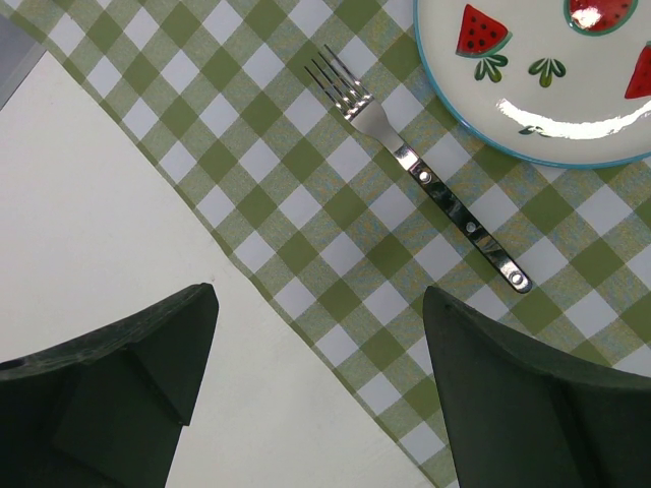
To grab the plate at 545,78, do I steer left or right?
right
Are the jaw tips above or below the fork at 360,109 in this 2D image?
below
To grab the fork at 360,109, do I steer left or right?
right
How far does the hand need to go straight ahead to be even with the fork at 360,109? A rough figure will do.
17 cm
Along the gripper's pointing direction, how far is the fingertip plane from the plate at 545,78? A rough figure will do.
16 cm
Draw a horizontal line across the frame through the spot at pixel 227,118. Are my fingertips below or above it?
below
